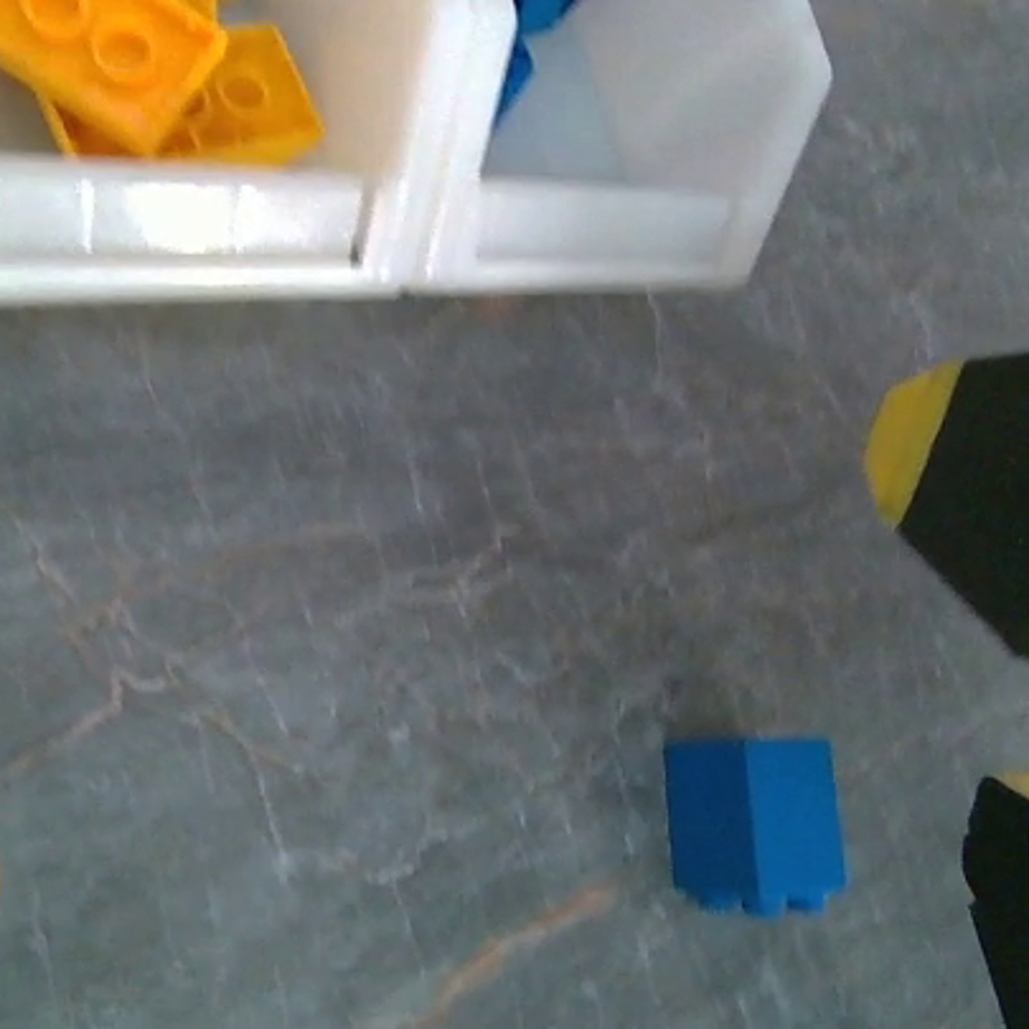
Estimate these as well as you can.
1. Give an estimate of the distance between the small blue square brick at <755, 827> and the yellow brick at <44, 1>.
0.250 metres
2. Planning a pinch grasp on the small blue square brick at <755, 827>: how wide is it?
0.044 metres
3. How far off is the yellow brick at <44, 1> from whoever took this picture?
0.208 metres
